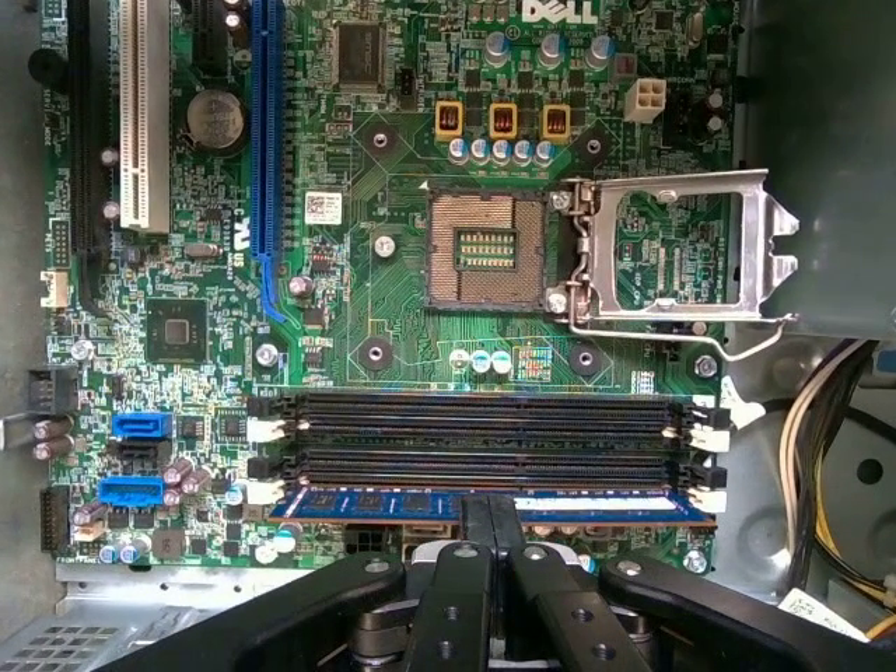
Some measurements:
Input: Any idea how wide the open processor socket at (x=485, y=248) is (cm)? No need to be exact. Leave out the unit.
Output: 4
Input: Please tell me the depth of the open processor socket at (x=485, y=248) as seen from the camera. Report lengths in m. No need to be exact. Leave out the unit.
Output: 0.20
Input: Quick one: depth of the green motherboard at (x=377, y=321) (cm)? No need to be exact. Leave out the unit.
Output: 20
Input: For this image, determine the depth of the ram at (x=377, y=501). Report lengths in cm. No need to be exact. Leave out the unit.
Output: 18
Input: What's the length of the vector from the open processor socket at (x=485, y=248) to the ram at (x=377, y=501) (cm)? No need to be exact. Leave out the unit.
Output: 9
